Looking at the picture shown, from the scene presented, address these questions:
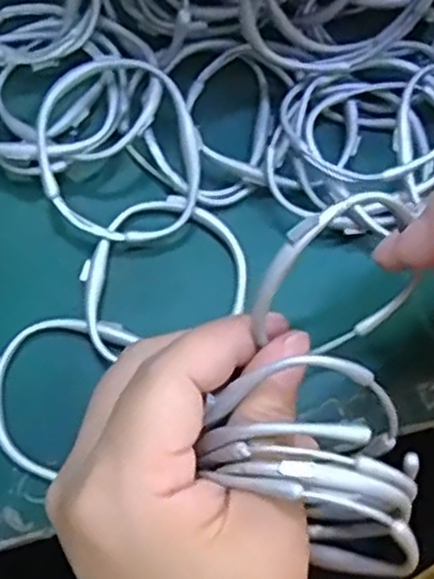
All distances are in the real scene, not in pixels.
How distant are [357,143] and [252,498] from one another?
156 mm

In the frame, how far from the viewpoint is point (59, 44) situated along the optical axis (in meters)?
0.283

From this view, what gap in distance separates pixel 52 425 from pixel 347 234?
13.0 centimetres

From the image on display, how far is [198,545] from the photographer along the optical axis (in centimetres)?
17.8

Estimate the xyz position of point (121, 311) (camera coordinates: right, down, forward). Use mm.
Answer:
(-36, 8, 267)

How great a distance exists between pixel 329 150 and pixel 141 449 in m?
0.166

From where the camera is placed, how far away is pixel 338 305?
26.9cm

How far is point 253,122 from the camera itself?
0.297 m

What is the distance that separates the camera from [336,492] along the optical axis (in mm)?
187

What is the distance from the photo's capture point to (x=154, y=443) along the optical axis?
0.585ft

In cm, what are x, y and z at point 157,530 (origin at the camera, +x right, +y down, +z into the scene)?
(-1.4, 5.8, 17.3)

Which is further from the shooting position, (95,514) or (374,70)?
(374,70)

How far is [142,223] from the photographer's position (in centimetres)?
28.2

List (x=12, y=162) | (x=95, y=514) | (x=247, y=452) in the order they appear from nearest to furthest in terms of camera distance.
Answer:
1. (x=95, y=514)
2. (x=247, y=452)
3. (x=12, y=162)

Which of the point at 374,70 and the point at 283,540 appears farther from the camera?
the point at 374,70

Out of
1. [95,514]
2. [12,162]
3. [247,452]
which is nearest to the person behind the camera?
[95,514]

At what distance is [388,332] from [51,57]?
0.169 metres

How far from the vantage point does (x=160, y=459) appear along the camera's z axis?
17.7 centimetres

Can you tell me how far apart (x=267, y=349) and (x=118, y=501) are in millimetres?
60

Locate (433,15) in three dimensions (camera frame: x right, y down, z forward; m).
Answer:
(0.085, -0.108, 0.296)

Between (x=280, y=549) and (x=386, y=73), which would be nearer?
(x=280, y=549)

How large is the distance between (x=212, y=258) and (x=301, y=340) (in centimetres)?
8.1

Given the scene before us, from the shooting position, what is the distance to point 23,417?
25.4cm
